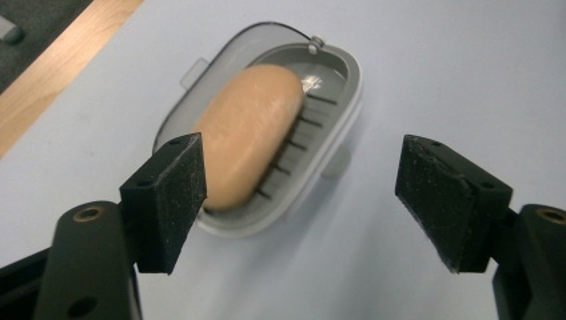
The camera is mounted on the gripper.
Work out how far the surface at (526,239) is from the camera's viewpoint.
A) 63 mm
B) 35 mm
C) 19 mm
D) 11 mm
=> A
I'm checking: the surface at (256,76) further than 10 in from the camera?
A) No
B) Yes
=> A
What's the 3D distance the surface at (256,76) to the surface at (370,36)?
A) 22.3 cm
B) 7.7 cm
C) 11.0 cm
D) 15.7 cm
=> C
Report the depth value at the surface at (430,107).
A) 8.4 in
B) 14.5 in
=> A
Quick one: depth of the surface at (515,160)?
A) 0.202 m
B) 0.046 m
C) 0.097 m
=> A
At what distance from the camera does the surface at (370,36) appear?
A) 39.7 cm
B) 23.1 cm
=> B
